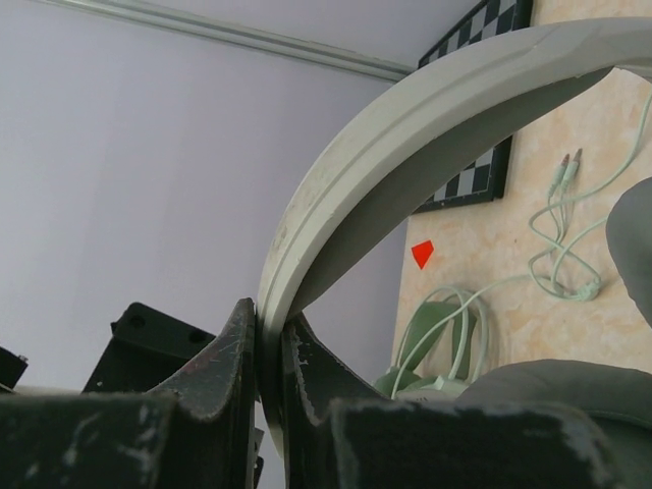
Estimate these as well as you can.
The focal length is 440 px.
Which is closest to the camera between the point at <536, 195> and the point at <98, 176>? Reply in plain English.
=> Closer: the point at <536, 195>
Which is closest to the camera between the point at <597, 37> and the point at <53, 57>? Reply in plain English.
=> Closer: the point at <597, 37>
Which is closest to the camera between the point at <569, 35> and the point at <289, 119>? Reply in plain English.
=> Closer: the point at <569, 35>
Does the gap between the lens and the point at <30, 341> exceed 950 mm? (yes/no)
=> no
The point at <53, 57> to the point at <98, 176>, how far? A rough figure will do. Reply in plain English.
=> I'd say 242 mm.
